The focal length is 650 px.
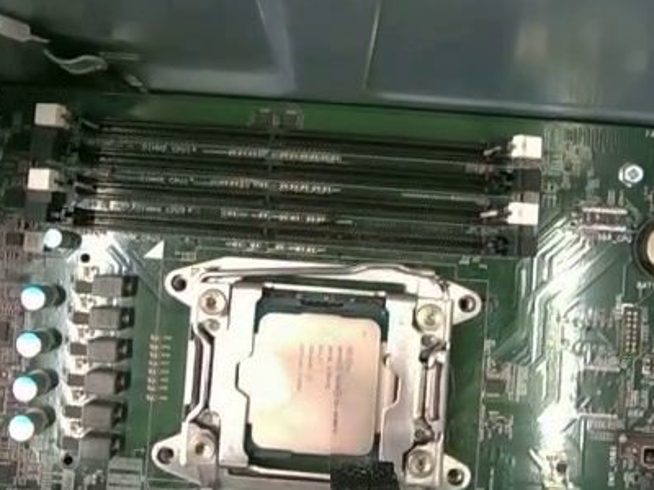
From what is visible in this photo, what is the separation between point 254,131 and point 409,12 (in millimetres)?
83

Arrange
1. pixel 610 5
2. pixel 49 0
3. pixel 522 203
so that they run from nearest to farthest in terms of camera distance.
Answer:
pixel 610 5 → pixel 49 0 → pixel 522 203

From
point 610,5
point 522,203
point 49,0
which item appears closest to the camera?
point 610,5

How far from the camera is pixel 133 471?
0.210 metres

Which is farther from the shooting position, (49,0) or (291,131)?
(291,131)

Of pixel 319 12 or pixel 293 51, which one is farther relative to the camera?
pixel 293 51

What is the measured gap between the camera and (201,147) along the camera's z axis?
0.214m

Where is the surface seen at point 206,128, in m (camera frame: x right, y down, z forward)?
(-0.040, -0.038, 0.213)

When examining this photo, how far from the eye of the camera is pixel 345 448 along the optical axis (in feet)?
0.665

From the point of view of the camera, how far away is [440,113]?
21.3 cm

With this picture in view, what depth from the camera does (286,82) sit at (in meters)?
0.201

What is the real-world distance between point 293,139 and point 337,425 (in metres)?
0.093

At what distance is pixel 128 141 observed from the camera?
0.213 m

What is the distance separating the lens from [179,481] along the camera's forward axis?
0.210 meters

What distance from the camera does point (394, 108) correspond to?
0.215 m

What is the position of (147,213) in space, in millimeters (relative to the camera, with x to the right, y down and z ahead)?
(-59, -11, 213)

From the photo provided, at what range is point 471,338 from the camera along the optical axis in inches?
8.34

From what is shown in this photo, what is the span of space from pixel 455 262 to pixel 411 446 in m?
0.061

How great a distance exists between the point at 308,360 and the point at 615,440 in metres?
0.104

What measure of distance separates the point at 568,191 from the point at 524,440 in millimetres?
83

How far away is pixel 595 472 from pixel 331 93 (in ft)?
0.492

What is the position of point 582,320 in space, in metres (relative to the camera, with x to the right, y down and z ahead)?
(0.084, 0.025, 0.212)

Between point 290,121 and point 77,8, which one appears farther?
point 290,121
